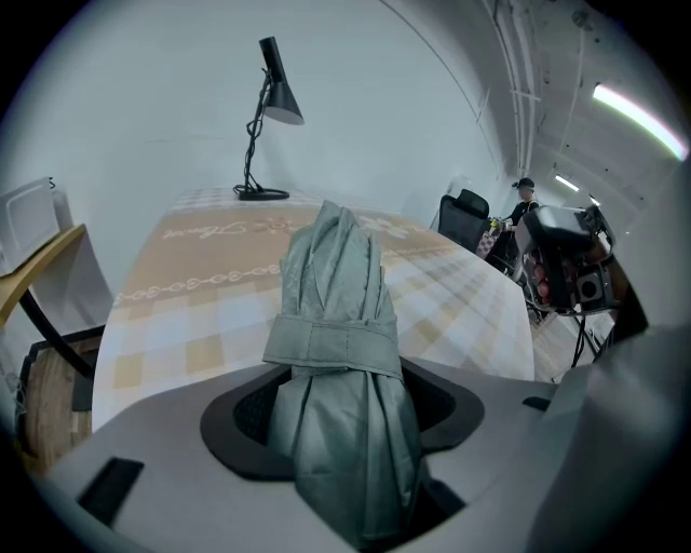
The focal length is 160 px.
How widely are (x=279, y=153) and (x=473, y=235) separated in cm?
151.4

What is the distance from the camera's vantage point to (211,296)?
0.143 m

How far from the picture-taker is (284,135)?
60.3 centimetres

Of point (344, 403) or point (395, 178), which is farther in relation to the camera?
point (395, 178)

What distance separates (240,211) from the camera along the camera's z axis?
353 mm

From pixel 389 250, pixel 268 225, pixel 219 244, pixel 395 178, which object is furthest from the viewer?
pixel 395 178

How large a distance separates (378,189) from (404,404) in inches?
50.24

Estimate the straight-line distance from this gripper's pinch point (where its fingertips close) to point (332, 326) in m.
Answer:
0.033

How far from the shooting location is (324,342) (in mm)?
89

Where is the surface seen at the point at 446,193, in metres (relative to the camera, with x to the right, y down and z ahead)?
(1.210, -1.010, 1.645)

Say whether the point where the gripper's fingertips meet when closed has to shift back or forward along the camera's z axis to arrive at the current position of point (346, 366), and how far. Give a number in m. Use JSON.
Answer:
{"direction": "back", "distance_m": 0.029}

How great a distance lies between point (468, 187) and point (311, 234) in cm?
224.4

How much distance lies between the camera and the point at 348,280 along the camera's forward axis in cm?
10.6

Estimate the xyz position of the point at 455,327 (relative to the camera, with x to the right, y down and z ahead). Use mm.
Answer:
(154, 70, 199)

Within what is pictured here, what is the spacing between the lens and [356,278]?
0.108 meters

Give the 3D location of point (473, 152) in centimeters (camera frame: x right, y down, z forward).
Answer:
(168.0, -164.6, 149.1)

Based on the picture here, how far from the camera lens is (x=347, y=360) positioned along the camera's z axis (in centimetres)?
8.3

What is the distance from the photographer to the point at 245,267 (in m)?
0.194

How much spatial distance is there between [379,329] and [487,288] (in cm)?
42.7

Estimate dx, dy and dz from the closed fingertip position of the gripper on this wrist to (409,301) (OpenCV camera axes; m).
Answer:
(0.083, -0.019, 0.111)

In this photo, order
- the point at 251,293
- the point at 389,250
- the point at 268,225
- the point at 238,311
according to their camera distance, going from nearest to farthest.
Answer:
the point at 238,311, the point at 251,293, the point at 268,225, the point at 389,250

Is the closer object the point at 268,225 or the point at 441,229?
the point at 268,225

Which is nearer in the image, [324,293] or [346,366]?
[346,366]

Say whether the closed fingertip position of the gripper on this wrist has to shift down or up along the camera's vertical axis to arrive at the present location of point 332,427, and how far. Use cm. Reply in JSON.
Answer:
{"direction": "down", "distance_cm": 2.3}

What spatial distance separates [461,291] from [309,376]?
0.334m

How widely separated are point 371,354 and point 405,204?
155.6 cm

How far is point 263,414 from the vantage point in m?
0.067
